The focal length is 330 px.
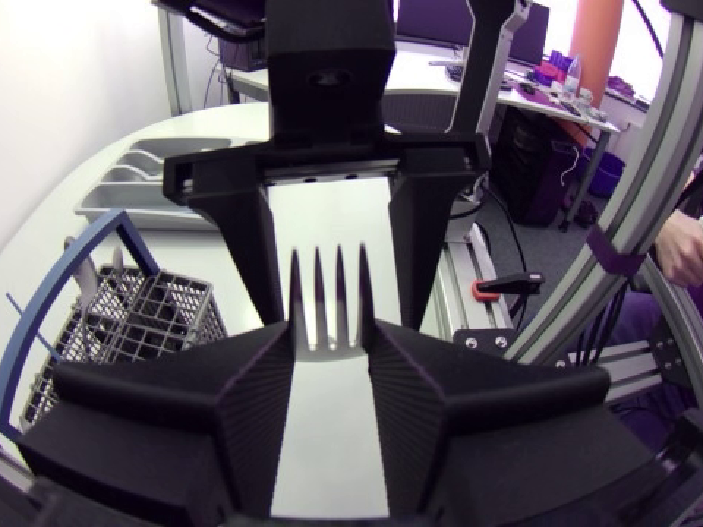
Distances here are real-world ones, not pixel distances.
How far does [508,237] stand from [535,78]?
42.70 inches

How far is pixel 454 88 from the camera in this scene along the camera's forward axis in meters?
1.235

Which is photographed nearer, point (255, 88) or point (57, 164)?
point (57, 164)

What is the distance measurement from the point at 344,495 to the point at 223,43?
158.4 centimetres

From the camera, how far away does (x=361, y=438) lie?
0.320 m

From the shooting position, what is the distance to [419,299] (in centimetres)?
15.0

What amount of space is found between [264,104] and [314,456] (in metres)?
0.968

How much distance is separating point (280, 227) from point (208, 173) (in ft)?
1.343

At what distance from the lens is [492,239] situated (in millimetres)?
1701

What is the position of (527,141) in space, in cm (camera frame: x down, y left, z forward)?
(-69.8, -105.8, 167.1)

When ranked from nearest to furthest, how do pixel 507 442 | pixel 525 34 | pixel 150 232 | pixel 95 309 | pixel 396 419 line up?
pixel 507 442 → pixel 396 419 → pixel 95 309 → pixel 150 232 → pixel 525 34

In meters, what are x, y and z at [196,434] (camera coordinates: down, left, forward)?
(0.022, 0.019, 0.035)

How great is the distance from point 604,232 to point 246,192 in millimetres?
203

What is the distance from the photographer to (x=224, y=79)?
139.5 centimetres

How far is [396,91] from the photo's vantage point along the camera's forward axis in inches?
44.80

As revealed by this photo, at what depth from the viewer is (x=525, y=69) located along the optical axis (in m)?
1.857

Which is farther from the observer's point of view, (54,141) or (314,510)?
(54,141)

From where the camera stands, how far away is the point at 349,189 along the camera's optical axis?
2.052ft

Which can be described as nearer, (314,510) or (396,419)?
(396,419)

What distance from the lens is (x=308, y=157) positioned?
0.141m

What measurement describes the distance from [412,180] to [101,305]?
0.998ft

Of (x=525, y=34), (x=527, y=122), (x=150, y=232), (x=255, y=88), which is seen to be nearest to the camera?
(x=150, y=232)

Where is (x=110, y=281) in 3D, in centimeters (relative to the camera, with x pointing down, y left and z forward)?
(2.4, 25.1, 28.1)
